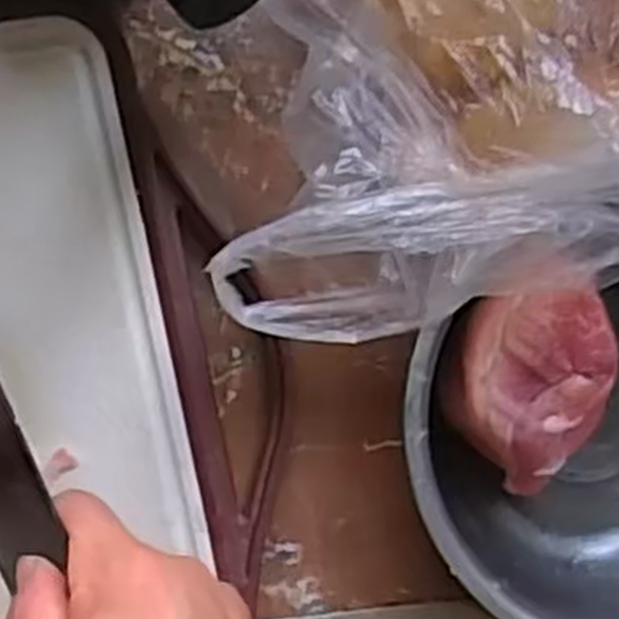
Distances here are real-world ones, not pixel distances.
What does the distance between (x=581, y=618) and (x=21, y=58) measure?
0.994 ft

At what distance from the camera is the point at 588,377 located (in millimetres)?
359

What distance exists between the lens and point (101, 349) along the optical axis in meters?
0.386

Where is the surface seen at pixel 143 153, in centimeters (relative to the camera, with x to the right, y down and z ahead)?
(-6.4, -5.9, 38.7)

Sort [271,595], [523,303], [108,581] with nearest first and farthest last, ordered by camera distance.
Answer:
[108,581], [523,303], [271,595]

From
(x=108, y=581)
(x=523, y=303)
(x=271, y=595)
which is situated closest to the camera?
(x=108, y=581)

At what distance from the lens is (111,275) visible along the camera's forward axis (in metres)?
0.386

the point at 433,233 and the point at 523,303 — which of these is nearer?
the point at 433,233

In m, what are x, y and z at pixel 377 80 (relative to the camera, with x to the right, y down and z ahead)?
(0.023, -0.077, 0.338)

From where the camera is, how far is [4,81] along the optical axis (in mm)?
383

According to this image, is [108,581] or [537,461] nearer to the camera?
[108,581]

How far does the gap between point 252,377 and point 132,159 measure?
0.321 feet

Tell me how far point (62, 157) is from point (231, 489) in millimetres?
144

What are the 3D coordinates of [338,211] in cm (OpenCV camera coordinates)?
(0.9, -3.0, 31.6)

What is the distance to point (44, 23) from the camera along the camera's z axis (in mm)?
386

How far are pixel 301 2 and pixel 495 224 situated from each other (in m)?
0.111

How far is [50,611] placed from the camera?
0.968ft

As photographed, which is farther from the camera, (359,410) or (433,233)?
(359,410)

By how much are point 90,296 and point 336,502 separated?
130 millimetres

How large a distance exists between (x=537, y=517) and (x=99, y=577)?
0.206 m

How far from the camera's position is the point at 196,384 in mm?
387

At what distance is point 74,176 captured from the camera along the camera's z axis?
385 mm

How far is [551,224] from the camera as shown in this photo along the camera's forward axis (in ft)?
1.039
